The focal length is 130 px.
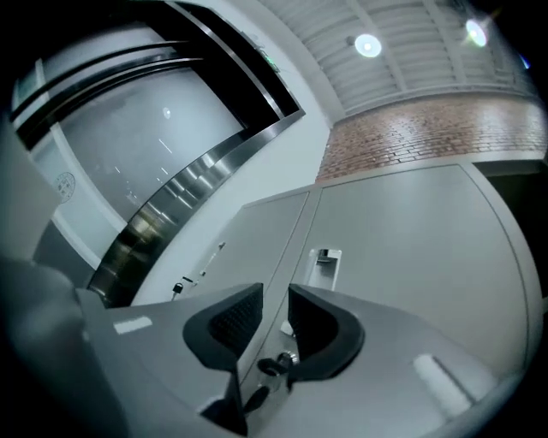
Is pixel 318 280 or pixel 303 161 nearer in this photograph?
pixel 318 280

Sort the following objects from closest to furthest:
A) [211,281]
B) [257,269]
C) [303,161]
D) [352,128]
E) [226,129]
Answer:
[257,269], [211,281], [226,129], [303,161], [352,128]

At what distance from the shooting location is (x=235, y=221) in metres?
0.409

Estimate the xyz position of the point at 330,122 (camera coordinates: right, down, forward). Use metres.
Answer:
(1.452, -2.485, 2.725)

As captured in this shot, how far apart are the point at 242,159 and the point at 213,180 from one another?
0.610ft

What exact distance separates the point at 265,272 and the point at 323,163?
1.482m

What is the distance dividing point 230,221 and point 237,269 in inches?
9.51

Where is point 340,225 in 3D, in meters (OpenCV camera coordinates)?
(0.093, 0.009, 0.171)

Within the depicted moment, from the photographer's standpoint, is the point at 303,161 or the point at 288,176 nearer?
the point at 288,176

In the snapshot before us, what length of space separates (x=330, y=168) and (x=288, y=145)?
54.1 cm

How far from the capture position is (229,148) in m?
0.747

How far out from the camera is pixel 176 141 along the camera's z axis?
1.726 feet

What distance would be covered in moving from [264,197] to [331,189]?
1.415ft

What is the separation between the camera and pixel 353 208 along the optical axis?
0.583ft

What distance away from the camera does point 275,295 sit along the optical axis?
150 mm

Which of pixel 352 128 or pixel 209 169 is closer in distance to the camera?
pixel 209 169

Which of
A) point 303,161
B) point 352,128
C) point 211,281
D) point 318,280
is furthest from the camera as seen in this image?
point 352,128

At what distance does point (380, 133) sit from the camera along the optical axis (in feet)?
3.630

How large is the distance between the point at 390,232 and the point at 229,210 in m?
0.488

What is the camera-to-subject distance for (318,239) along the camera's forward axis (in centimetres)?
17.8

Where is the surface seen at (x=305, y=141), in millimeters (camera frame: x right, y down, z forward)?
(307, -776, 1163)

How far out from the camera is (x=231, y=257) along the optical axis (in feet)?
0.893

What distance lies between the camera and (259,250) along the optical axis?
23.5 cm
